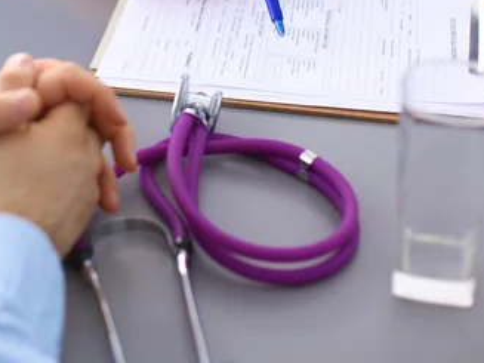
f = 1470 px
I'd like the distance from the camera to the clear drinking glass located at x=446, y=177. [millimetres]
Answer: The camera is 832 millimetres from the clear drinking glass located at x=446, y=177.
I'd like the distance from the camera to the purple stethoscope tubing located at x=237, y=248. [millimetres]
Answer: The camera is 866 millimetres from the purple stethoscope tubing located at x=237, y=248.
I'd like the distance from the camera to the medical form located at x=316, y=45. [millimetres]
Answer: The camera is 1053 millimetres from the medical form located at x=316, y=45.
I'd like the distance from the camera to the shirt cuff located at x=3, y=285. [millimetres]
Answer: The camera is 810 millimetres from the shirt cuff located at x=3, y=285.
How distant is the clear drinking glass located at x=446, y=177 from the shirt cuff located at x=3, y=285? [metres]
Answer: Just about 0.257 metres.
